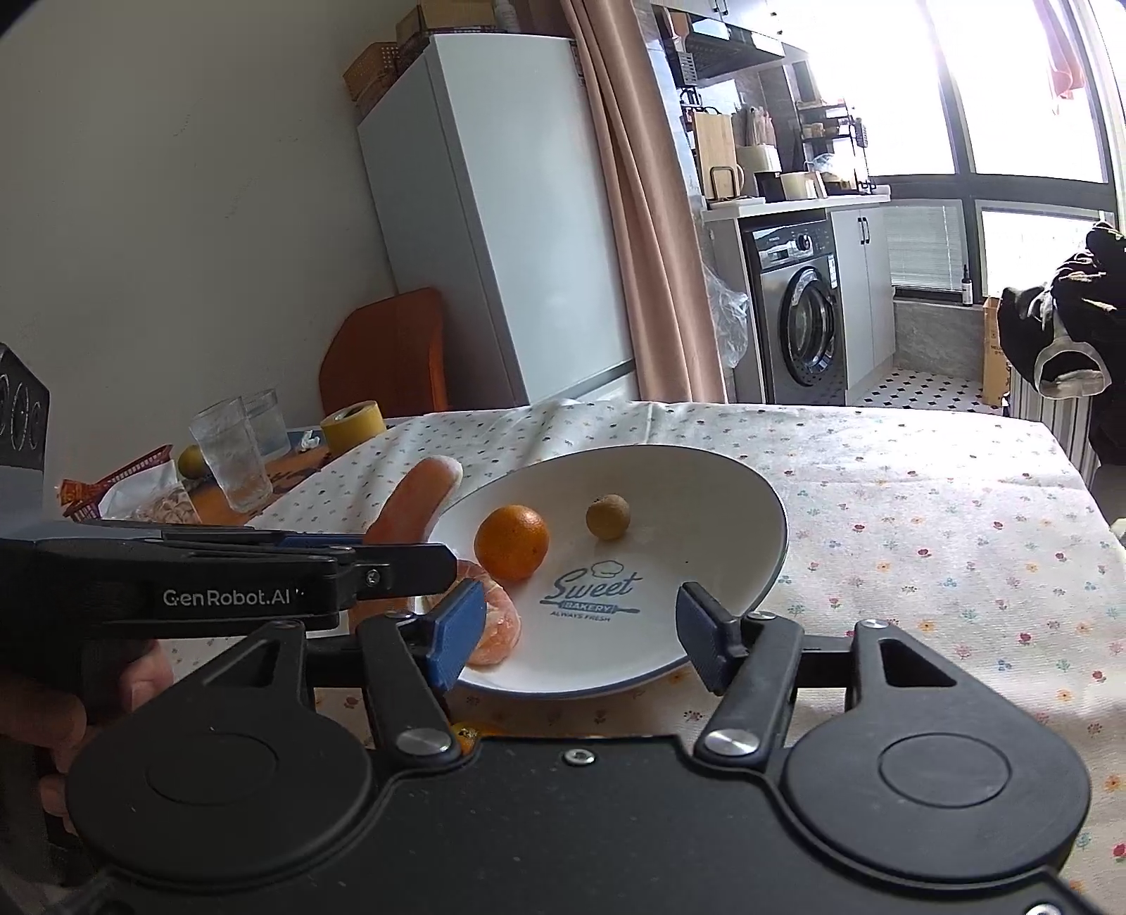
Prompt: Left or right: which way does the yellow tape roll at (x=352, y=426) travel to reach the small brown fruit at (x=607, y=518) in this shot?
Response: right

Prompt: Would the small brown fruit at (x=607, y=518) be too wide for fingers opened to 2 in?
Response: nope

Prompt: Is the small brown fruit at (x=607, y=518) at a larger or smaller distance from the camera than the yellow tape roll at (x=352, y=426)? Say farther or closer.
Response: closer

